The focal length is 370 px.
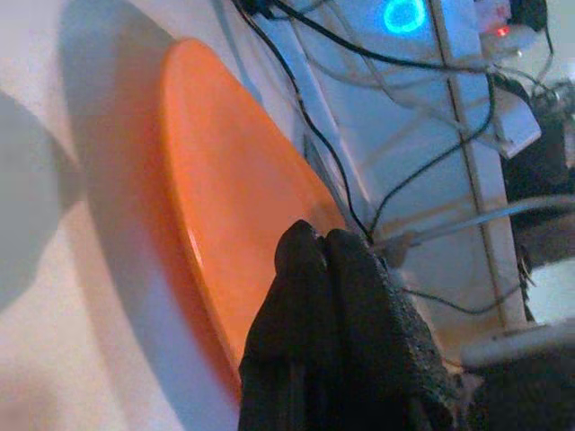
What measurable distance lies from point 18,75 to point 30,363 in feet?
0.24

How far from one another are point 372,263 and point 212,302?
56 mm

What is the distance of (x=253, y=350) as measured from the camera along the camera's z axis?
0.06 meters

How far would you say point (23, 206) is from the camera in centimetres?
8.5

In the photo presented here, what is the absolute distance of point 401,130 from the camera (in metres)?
0.51

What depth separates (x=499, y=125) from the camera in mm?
478

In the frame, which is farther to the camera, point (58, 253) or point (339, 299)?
point (58, 253)

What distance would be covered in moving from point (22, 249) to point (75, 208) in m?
0.02

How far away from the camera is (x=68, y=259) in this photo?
0.09 m

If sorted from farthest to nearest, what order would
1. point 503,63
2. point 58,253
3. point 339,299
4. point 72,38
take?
point 503,63 > point 72,38 > point 58,253 > point 339,299

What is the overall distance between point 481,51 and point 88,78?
49.4cm

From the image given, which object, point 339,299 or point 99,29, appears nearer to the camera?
point 339,299

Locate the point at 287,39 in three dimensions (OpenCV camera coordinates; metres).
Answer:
(-0.006, -0.210, 0.422)

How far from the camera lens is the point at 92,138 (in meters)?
0.11

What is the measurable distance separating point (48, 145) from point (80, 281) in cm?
3.8

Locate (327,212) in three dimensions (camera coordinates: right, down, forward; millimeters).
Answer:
(33, -5, 329)

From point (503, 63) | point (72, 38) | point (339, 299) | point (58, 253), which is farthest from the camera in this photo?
point (503, 63)

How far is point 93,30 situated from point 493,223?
60.8 cm

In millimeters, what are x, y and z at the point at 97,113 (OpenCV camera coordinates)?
(-62, -34, 115)

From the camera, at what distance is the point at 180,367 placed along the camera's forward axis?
109 millimetres

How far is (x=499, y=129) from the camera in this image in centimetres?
48.0

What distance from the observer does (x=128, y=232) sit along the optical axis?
0.11 meters

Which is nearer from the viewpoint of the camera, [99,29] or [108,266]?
[108,266]
